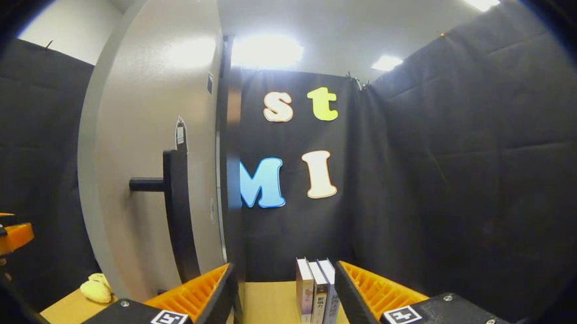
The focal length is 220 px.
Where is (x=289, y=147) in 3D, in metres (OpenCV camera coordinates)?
(0.006, -0.088, 1.147)

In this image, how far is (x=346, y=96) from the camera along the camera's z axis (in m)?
1.32

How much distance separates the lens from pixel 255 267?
2.803ft

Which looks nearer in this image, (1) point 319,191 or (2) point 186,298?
(2) point 186,298

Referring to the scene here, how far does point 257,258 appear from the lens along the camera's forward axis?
87.3cm

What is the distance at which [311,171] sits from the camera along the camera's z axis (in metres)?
1.09

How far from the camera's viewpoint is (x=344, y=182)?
3.532ft

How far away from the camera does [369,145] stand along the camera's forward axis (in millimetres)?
1098

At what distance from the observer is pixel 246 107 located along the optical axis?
1.25m

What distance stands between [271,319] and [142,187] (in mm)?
615

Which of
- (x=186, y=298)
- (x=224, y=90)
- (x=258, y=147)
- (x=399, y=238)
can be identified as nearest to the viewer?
(x=186, y=298)

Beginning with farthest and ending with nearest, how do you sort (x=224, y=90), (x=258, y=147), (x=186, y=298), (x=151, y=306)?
1. (x=258, y=147)
2. (x=224, y=90)
3. (x=186, y=298)
4. (x=151, y=306)

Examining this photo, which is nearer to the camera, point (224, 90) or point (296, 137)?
point (224, 90)

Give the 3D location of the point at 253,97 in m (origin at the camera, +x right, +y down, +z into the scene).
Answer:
(-0.219, -0.476, 1.288)

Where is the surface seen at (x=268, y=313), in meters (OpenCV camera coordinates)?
(-0.060, 0.542, 0.496)

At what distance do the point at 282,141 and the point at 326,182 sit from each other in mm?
351

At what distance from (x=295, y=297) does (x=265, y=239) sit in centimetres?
37.0

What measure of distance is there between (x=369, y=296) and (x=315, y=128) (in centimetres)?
117.3

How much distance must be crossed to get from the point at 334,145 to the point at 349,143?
9.9 centimetres

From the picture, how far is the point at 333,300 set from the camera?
398mm

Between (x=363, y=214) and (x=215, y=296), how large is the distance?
1007 millimetres

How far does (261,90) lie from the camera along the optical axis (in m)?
1.32

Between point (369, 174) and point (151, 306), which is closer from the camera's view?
point (151, 306)
